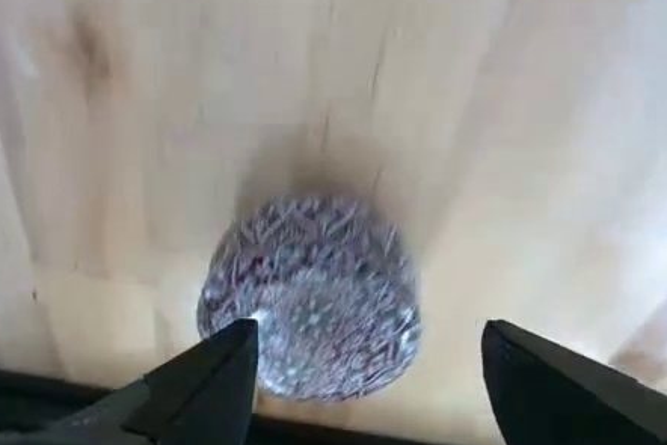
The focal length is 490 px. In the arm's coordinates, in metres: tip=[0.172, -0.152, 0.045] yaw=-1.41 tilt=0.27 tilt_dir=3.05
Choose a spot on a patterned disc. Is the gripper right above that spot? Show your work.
Patterned disc: pixel (311, 267)
Going straight down, the gripper lands at: (355, 269)
Gap right in the image: about -0.012 m
Gap up in the image: about 0.001 m
Image right, in the arm's axes = (cos(yaw), sin(yaw)) = (cos(-1.41), sin(-1.41)) = (0.160, -0.987)
Image up, in the arm's axes = (-sin(yaw), cos(yaw)) = (0.987, 0.160)
Move = gap right * image right + gap up * image up = -0.012 * (0.160, -0.987) + 0.001 * (0.987, 0.160) = (-0.001, 0.012) m
New position = tip + move = (0.172, -0.152) + (-0.001, 0.012) = (0.171, -0.140) m
Length of the move = sqrt((-0.001)^2 + 0.012^2) = 0.012 m
Lined up (within 0.02 m)? 0.012 < 0.02, so yes
